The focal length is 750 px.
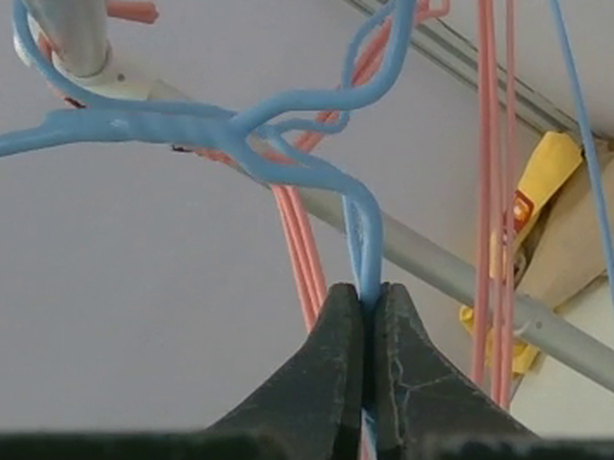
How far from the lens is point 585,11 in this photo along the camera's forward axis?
0.612m

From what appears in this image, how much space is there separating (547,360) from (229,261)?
0.354m

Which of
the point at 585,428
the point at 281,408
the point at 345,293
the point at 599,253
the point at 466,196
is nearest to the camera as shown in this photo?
the point at 281,408

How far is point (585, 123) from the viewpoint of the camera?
802mm

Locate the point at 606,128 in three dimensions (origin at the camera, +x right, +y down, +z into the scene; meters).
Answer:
(0.340, -0.115, 0.817)

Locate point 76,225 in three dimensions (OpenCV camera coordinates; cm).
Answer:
(-21.7, -0.5, 73.7)

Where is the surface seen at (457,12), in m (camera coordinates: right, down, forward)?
(0.157, -0.226, 0.760)

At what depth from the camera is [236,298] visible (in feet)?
2.592

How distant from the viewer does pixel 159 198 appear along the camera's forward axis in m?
0.756

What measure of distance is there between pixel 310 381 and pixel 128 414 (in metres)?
0.719

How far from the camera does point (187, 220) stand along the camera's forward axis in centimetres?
76.6

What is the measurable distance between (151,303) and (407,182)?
0.992 feet

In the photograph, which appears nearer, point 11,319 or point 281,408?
point 281,408

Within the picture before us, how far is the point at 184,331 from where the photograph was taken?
77.8 cm

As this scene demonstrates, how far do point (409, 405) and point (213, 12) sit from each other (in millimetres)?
714

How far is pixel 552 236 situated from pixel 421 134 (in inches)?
7.21

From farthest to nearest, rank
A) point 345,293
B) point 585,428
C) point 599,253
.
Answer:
point 599,253
point 585,428
point 345,293

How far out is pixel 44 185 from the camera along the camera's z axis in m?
0.726

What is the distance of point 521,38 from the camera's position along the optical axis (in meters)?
0.726

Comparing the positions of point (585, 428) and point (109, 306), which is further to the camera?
point (109, 306)

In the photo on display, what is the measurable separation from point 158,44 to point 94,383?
338 mm

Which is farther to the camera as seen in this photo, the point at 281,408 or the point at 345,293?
the point at 345,293

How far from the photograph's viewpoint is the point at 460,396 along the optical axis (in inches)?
3.44
